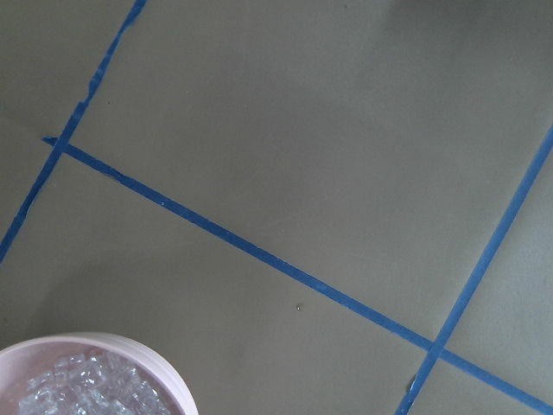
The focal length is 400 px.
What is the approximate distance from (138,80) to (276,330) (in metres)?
0.269

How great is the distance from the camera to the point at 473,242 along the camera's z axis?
36.9cm

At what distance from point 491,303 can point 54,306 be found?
0.407 m

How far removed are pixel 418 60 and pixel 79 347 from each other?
0.394 meters

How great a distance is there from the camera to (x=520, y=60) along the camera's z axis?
0.371m

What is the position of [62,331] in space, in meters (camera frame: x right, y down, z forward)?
(-0.203, 0.118, 0.376)

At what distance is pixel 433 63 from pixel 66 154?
35.6 cm

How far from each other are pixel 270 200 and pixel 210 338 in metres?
0.141

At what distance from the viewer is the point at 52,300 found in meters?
0.377

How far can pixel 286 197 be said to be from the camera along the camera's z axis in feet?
1.226

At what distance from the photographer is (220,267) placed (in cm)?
37.4

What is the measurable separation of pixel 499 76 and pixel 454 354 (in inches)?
10.27

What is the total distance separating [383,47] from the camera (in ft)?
1.227

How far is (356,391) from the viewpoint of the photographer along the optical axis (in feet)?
1.209

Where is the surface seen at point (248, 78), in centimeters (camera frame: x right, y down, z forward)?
(-2.7, -12.1, 37.6)

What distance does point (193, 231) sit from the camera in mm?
375

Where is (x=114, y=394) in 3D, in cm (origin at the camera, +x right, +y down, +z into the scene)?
(-13.5, 15.6, 33.0)

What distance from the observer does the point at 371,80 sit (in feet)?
1.226
